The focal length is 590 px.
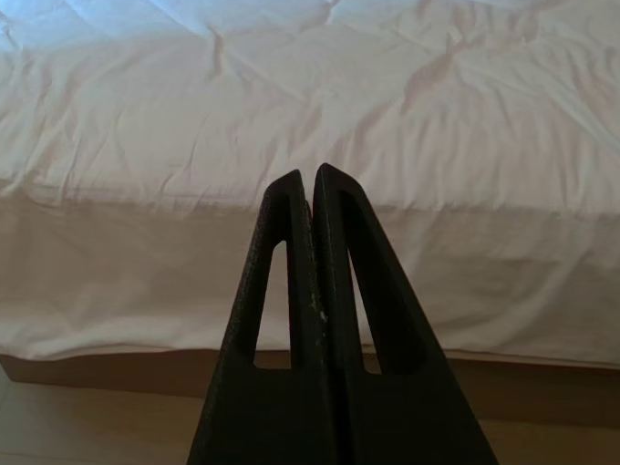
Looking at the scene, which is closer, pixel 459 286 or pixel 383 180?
pixel 383 180

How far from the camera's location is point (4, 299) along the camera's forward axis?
742 millimetres

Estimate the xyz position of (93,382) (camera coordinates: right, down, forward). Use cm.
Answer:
(-41.5, 28.3, 108.1)

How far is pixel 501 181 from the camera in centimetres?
64.6

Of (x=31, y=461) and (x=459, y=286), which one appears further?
(x=31, y=461)

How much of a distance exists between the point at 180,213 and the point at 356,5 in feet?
1.53

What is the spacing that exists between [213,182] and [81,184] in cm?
14.6

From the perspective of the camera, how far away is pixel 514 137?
677mm

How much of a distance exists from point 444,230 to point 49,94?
49.7 centimetres

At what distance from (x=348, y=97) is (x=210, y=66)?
0.19m

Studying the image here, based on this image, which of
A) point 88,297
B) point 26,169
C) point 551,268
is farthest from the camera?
point 88,297

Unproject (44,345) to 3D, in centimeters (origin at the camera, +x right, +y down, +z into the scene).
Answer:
(-36.9, 15.5, 77.9)

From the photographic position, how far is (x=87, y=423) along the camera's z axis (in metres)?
1.06

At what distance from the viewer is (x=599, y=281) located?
2.222 feet

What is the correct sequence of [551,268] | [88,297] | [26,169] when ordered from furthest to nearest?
[88,297] → [551,268] → [26,169]

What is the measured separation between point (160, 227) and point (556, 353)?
1.662 ft

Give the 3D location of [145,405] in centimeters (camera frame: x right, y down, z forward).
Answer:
(-31.4, 32.1, 107.9)

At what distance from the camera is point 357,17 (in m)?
0.87

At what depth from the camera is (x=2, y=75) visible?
2.356 feet

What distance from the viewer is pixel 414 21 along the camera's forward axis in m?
0.86

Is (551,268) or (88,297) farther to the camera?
(88,297)

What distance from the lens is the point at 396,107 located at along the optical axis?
70.3 cm

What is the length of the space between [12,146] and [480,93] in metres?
0.56
